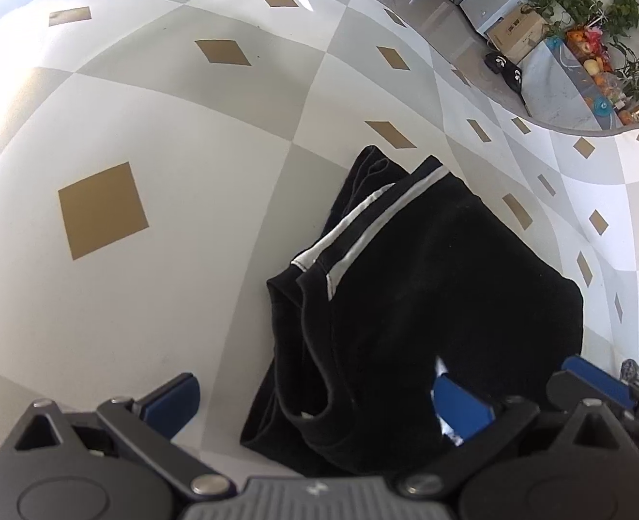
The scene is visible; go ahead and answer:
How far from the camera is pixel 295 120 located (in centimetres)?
25.1

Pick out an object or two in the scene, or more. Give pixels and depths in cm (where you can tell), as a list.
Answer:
- checked mat [100, 211]: 15.8 cm
- folded black garment [430, 299]

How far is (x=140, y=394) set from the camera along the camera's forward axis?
135 millimetres

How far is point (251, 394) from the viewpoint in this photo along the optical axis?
0.522ft

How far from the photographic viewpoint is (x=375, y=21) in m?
0.464

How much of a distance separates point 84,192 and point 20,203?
0.127 ft

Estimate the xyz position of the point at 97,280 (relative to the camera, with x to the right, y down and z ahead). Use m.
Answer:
(-0.103, 0.007, 0.145)

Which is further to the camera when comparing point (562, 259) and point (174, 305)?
point (562, 259)

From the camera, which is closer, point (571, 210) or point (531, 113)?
point (571, 210)

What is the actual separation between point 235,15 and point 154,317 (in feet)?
1.119

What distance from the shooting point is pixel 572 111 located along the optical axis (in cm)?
128.7

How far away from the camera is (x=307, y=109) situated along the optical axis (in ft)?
0.895

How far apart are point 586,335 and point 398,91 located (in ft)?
1.235

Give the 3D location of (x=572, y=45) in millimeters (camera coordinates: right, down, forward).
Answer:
(1380, -1225, 1352)

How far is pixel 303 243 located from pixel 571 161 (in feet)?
2.399

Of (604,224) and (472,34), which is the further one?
(472,34)

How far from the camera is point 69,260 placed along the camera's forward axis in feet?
0.465

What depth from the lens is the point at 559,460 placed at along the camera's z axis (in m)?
0.053
